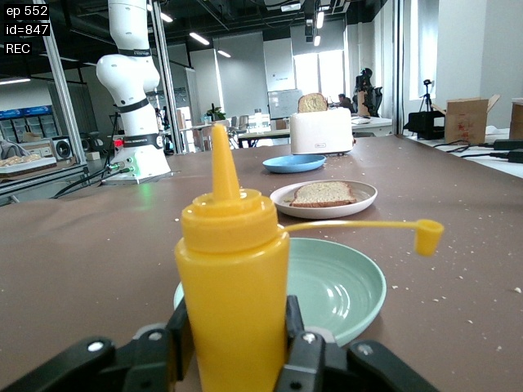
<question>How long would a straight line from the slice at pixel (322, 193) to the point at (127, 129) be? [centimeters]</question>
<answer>Roughly 74.6 cm.</answer>
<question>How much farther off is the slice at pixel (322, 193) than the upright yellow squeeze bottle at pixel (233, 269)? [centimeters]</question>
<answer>Roughly 48.8 cm.</answer>
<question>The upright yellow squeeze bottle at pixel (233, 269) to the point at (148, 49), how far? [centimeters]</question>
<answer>Roughly 112.5 cm.</answer>
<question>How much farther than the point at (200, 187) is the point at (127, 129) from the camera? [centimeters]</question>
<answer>Roughly 16.5 cm.</answer>
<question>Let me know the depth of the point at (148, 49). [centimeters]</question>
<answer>Roughly 103.6 cm.</answer>
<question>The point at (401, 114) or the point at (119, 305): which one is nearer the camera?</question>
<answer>The point at (119, 305).</answer>
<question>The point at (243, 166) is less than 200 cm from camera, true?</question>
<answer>Yes.</answer>
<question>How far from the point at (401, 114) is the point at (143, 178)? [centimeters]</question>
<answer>Roughly 122.1 cm.</answer>
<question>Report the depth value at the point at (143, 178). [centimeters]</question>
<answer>Roughly 104.1 cm.</answer>
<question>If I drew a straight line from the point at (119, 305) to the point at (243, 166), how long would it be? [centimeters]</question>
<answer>Roughly 81.8 cm.</answer>
